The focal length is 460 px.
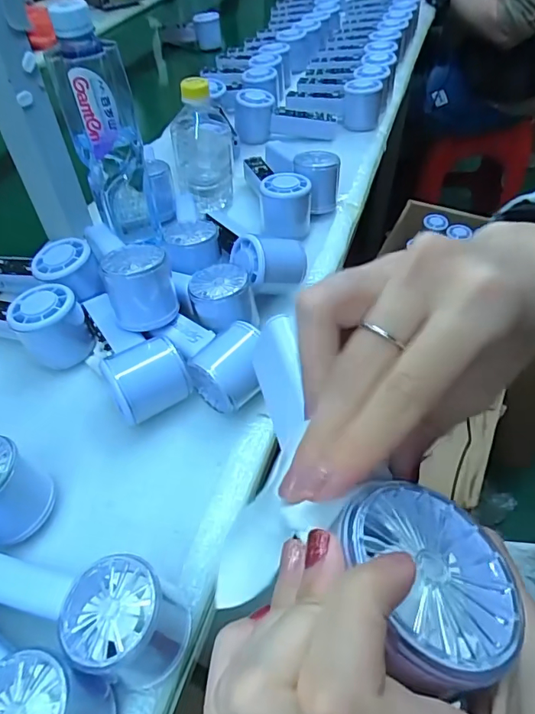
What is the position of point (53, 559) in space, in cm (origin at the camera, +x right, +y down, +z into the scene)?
(-14.6, 13.9, 31.4)

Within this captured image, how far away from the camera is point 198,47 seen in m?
1.03

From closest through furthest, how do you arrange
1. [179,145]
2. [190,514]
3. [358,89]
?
[190,514], [179,145], [358,89]

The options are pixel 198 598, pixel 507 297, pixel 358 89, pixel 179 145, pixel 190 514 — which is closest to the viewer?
pixel 507 297

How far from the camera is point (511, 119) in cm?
130.9

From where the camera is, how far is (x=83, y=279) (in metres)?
0.44

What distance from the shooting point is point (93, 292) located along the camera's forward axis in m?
0.44

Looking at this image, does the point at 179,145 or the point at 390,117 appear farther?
the point at 390,117

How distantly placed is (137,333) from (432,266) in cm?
29.7

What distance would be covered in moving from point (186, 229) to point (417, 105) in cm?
107.1

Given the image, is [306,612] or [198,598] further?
[198,598]

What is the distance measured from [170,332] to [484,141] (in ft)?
4.45

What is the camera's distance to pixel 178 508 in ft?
1.11

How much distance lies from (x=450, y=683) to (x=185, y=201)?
0.54 meters

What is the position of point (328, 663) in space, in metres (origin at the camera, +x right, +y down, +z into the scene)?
(0.013, 0.063, 0.097)

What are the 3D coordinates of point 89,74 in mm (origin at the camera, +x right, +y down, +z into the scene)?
(-146, -232, 375)

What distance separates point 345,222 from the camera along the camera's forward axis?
1.854 feet

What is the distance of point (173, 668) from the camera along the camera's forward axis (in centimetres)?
27.8

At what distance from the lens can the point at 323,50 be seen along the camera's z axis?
34.06 inches

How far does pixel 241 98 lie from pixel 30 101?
1.095 ft

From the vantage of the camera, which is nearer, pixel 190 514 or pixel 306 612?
pixel 306 612

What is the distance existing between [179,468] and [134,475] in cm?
3.4

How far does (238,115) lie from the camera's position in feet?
2.20
